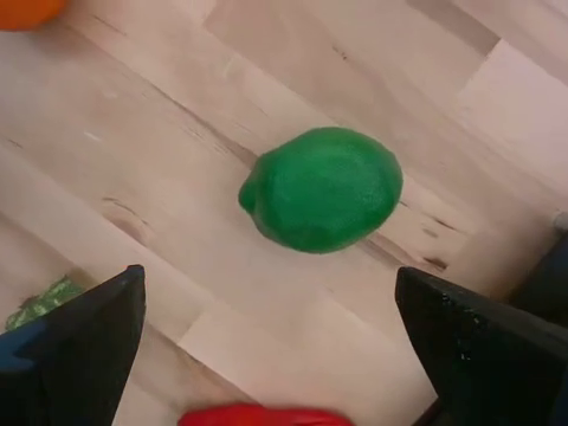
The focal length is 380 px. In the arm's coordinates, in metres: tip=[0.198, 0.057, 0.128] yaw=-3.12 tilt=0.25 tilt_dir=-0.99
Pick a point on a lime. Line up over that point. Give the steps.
Lime: at (323, 191)
Going straight down, the gripper lands at: (284, 227)
Offset right in the image ≈ 0.018 m
Offset up in the image ≈ 0.019 m
Image right, in the arm's axes = (cos(yaw), sin(yaw)) = (cos(-3.12), sin(-3.12)) = (-1.000, -0.022)
Image up, in the arm's axes = (-sin(yaw), cos(yaw)) = (0.022, -1.000)
Move = offset right × image right + offset up × image up = 0.018 × (-1.000, -0.022) + 0.019 × (0.022, -1.000) = (-0.018, -0.019) m
New position = tip + move = (0.198, 0.057) + (-0.018, -0.019) = (0.180, 0.038) m
Distance to move = √((-0.018)² + (-0.019)²) = 0.026 m
Lined up before the move (within 0.02 m)? 0.026 ≥ 0.02, so no
